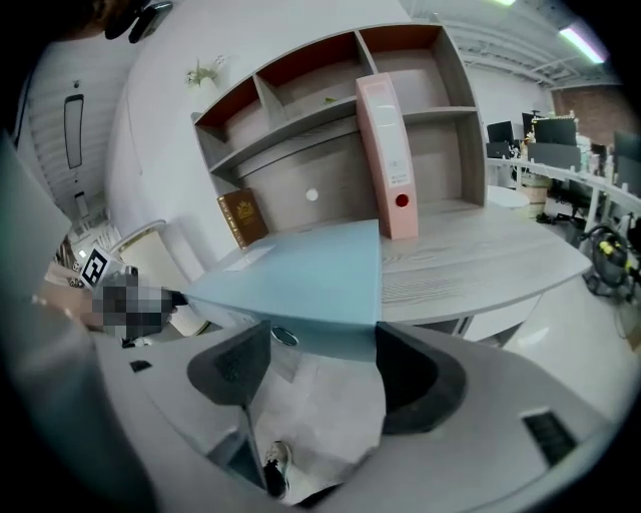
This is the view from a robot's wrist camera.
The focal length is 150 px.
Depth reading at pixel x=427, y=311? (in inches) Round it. around 6 inches
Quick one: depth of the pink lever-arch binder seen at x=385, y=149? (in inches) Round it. around 9 inches
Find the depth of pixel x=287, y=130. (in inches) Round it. around 15 inches
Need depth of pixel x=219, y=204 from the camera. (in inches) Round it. around 19 inches
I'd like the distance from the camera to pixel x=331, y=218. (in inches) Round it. around 23 inches
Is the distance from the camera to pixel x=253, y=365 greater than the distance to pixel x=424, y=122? no
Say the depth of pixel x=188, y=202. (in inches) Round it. around 29 inches
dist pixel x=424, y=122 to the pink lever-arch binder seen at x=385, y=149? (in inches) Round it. around 13 inches
